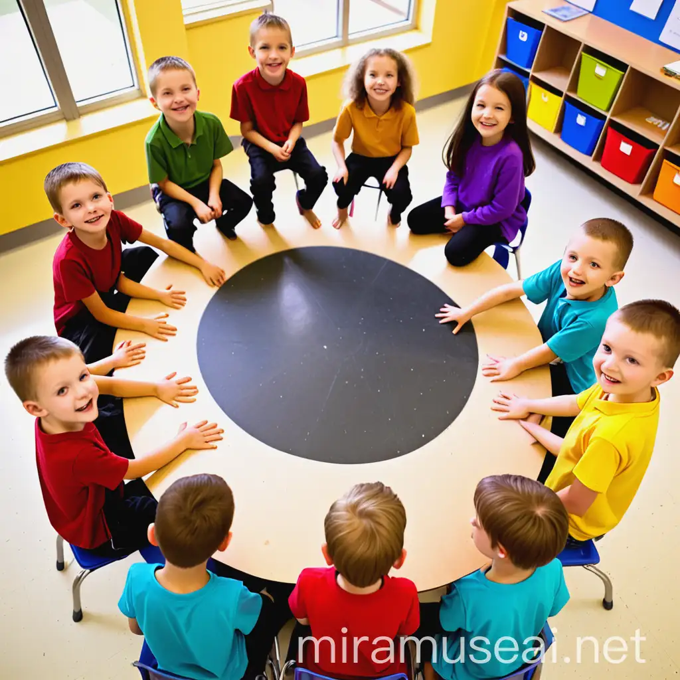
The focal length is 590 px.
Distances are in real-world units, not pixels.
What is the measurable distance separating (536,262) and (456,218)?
1149mm

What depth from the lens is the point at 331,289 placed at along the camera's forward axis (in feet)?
8.65

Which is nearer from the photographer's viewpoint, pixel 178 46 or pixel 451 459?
pixel 451 459

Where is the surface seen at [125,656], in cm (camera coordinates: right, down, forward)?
(-80, 118, 222)

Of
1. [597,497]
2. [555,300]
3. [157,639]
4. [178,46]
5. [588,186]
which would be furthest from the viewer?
[588,186]

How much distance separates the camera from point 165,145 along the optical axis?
2.76 metres

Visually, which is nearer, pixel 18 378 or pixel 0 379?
pixel 18 378

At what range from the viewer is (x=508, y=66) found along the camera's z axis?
15.2 feet

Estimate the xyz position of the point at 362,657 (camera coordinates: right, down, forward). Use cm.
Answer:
(6, 88, 164)

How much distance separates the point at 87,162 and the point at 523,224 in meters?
2.58

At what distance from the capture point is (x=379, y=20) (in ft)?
15.8

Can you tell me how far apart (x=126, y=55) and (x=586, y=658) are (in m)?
4.03

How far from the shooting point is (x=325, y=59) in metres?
4.39

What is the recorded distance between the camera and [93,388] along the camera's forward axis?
1.82 metres

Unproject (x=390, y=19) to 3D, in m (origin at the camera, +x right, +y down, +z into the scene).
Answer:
(0.42, -2.62, 4.84)

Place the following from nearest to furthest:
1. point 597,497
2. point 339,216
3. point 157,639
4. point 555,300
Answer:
point 157,639 < point 597,497 < point 555,300 < point 339,216

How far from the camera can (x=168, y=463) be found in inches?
79.3

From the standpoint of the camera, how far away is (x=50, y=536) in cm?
253

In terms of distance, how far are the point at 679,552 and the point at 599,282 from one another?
129 centimetres

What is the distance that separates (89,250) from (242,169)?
2134mm

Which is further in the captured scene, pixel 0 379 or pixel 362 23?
pixel 362 23

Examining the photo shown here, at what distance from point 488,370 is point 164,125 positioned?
1.83m

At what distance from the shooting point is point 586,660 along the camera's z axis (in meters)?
2.28
